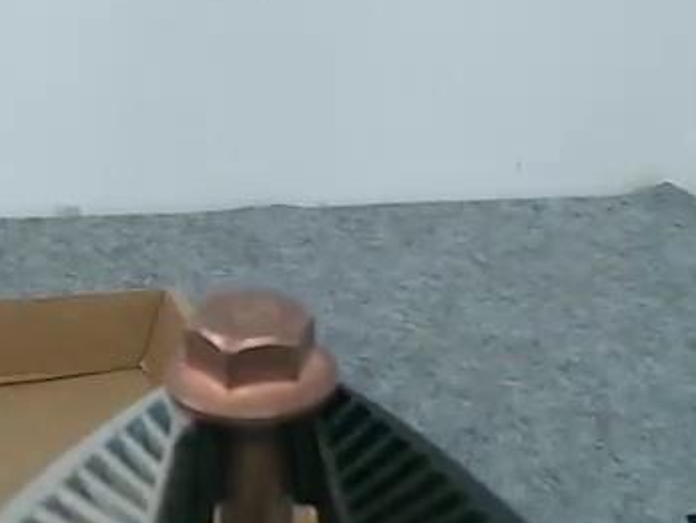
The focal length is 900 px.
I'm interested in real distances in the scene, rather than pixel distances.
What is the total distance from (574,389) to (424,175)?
10.33 inches

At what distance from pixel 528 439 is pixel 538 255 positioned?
0.208 metres

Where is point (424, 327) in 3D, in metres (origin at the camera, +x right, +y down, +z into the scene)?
(0.046, 0.040, 0.540)

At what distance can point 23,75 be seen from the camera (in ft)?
1.748

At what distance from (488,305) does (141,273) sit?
217mm

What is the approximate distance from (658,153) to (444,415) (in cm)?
48.2

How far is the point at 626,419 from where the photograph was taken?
50.3 cm

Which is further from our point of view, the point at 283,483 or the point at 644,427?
the point at 644,427

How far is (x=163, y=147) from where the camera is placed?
0.606 metres

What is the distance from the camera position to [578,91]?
75.8 centimetres

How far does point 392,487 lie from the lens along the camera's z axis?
0.098m

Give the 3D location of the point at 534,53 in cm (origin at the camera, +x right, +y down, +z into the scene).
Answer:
(14.6, -16.3, 70.9)

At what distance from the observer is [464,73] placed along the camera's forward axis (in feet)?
2.263

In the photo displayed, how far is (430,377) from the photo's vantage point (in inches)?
19.68

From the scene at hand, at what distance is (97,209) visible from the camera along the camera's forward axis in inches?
23.57

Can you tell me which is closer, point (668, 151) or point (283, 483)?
point (283, 483)

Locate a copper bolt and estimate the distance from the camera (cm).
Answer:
[255,359], 11.1 cm

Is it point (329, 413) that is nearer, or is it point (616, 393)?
point (329, 413)
